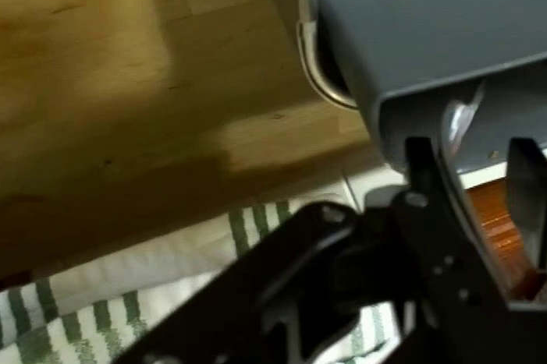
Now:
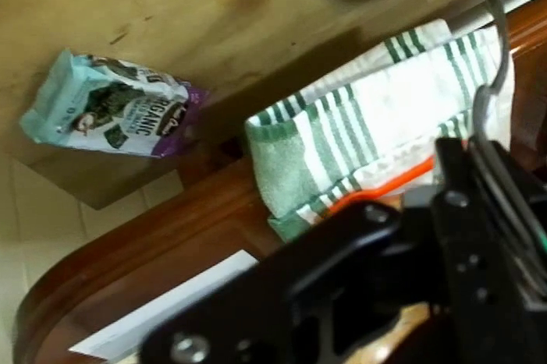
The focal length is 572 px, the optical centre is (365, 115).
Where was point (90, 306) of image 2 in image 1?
out of view
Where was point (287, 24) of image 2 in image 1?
[98, 133]
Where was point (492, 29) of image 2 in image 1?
hidden
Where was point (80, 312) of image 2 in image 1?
out of view
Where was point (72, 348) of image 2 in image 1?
out of view
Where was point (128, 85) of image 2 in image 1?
out of view
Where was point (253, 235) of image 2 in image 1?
out of view
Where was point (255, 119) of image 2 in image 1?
out of view
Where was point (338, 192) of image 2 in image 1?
out of view
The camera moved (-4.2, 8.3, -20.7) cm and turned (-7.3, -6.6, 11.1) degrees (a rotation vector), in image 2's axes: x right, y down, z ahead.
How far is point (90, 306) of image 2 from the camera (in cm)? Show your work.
Same point in image 1: out of view, so can't triangulate
Estimated depth ≈ 48.4 cm
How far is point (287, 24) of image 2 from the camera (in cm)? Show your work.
Same point in image 1: (98, 133)
Lens distortion: small
Without the rotation = (98, 133) rotated by (7.3, 6.6, -11.1) degrees = (176, 104)
Parallax in x = 176 - 287 = -111 px
Pixels from centre = 176 - 365 = -189 px
Depth = (focal length × move right - pixels from centre × move ahead) / parallax = (572 × (-4.2) - (-189) × (-20.7)) / (-111) = (-2402.4 - 3912.3) / (-111) = -6314.7 / (-111) = 56.9 cm
